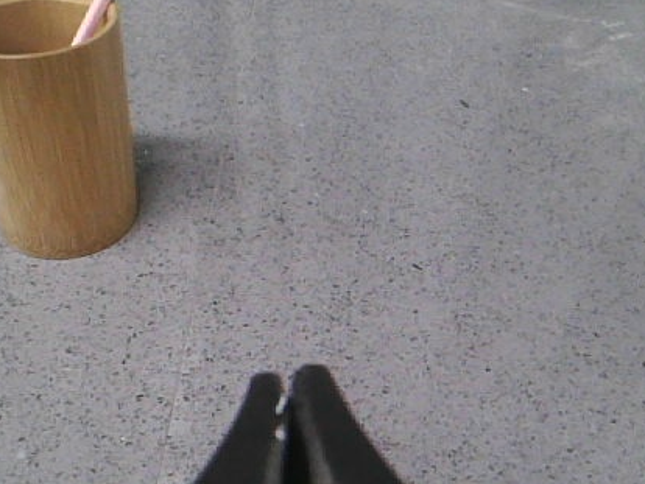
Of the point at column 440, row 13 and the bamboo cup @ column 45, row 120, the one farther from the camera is the point at column 440, row 13.
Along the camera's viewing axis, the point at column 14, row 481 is 325 mm out.
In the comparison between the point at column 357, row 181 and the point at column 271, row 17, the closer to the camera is the point at column 357, row 181.
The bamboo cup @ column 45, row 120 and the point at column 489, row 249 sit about 254 mm from each other.
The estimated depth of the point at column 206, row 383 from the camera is 368 mm.
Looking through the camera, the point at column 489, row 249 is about 451 mm away.
